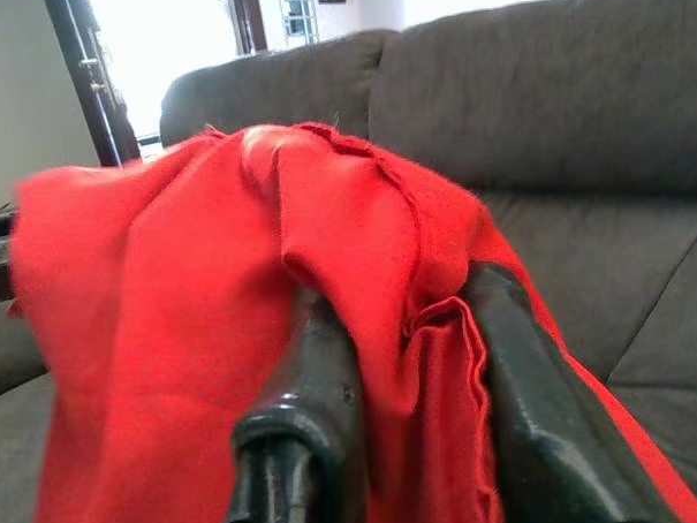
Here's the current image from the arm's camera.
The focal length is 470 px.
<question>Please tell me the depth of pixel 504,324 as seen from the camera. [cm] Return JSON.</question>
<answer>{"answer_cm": 6.6}</answer>
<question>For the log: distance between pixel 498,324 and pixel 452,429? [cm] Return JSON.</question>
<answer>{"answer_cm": 1.6}</answer>
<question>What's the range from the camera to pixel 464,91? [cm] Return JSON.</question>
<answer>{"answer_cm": 53.1}</answer>
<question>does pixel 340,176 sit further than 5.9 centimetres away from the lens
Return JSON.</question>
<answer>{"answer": true}</answer>
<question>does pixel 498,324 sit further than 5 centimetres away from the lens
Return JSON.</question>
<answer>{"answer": true}</answer>
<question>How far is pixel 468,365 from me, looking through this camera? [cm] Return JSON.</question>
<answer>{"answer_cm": 6.3}</answer>
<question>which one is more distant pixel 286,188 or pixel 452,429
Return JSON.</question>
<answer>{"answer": "pixel 286,188"}</answer>
